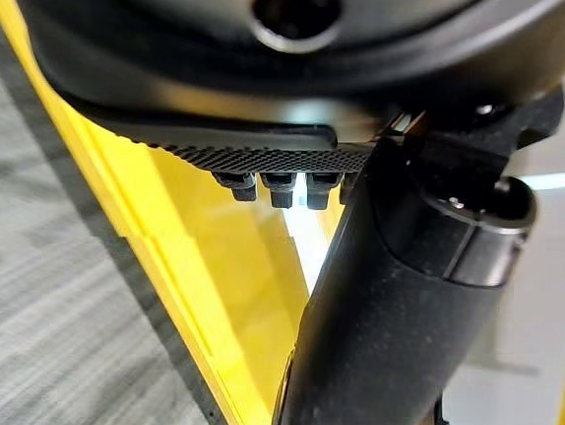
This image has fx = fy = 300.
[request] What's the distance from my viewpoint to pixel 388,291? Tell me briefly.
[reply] Estimated at 7 centimetres.
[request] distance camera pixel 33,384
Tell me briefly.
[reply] Close to 55 centimetres.
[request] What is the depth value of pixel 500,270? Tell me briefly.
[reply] I'd say 6 centimetres.
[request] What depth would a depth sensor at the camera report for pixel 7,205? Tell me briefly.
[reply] Maybe 54 centimetres.
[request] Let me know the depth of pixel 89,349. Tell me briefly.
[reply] It's 63 centimetres away.
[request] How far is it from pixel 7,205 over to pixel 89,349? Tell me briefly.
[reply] roughly 31 centimetres
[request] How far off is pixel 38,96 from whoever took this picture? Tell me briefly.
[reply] Roughly 58 centimetres from the viewpoint.
